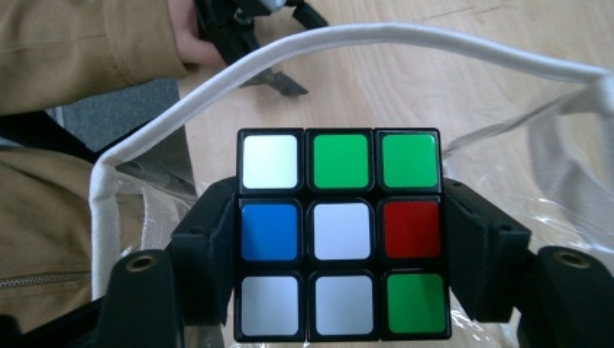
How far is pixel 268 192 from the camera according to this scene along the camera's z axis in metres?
0.089

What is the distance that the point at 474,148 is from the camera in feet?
1.093

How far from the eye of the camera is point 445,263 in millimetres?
85

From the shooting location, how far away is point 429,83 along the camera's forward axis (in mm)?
347

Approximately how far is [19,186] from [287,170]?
0.343m

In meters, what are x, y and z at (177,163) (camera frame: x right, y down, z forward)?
(-0.162, -0.013, 0.396)

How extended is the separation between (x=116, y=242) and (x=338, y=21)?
13.06 inches

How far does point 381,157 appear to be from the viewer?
90mm

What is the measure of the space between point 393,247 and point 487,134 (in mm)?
309

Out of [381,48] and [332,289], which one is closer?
[332,289]

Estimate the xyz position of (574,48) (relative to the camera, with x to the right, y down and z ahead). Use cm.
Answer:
(30.0, -14.0, 35.0)

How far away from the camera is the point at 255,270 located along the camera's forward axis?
8.5 centimetres

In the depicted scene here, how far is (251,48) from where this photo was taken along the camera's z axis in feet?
0.930

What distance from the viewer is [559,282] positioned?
0.058 metres

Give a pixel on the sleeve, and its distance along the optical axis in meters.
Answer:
[78, 44], 0.302 meters

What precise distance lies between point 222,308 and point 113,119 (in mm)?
1110

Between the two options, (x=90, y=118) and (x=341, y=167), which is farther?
(x=90, y=118)
